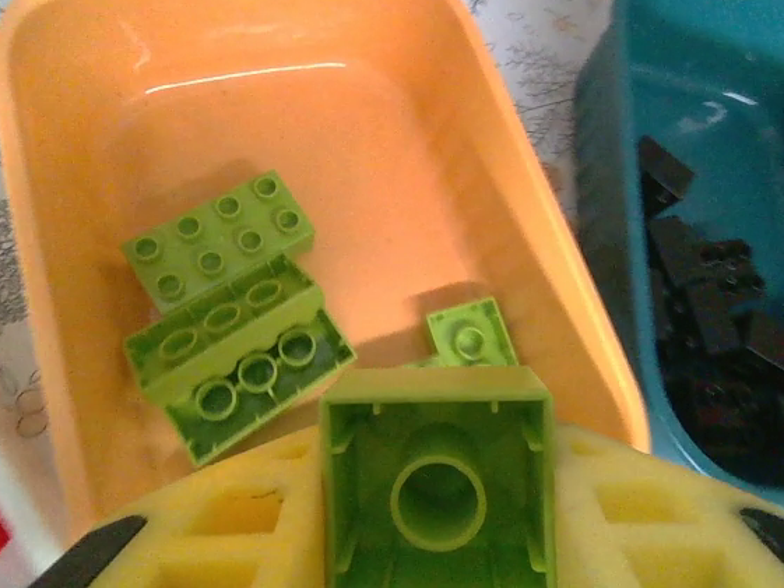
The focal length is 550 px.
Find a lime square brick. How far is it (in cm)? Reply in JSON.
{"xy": [440, 451], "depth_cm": 7.3}
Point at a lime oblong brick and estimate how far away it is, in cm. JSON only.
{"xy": [200, 249], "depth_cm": 19.9}
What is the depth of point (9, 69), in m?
0.161
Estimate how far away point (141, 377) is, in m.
0.168
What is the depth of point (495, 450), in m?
0.079
